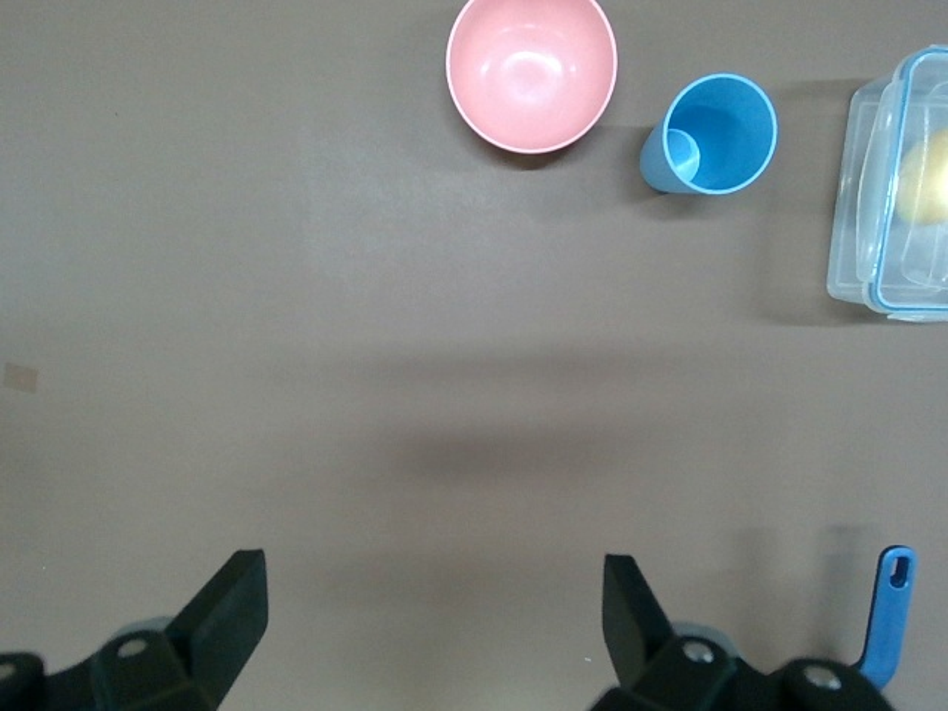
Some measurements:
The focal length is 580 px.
end effector approach distance the pink bowl at (531,62) - 35.4 centimetres.
lateral correction for the pink bowl at (531,62) - Right.
up-down alignment to the pink bowl at (531,62), tool frame - 27.1 centimetres up.
